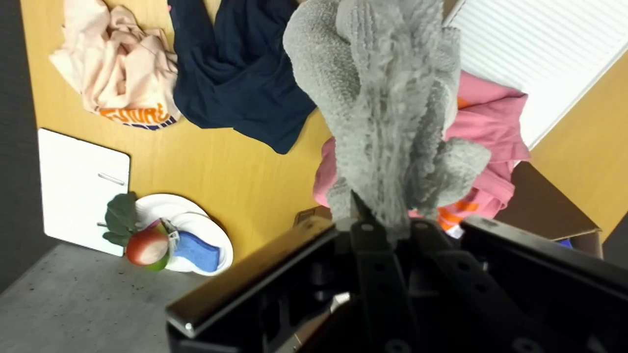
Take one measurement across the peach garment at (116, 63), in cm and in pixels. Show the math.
Actual size: about 23.0 cm
Opposite edges: (60, 48), (175, 79)
Size in pixels = sqrt((175 - 60)^2 + (79 - 48)^2) = 119 px
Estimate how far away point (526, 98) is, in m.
0.365
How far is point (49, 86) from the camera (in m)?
0.723
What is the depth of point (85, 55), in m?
0.630
